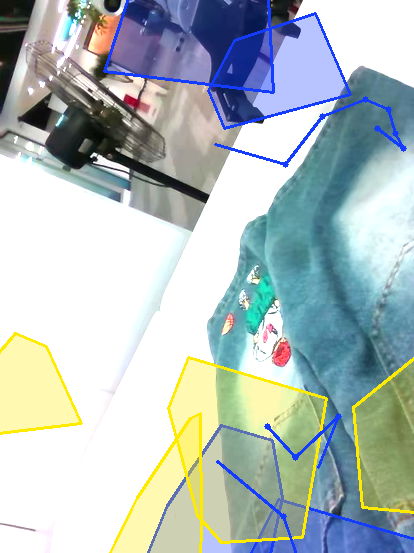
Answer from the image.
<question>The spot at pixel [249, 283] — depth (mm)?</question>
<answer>Approx. 623 millimetres</answer>
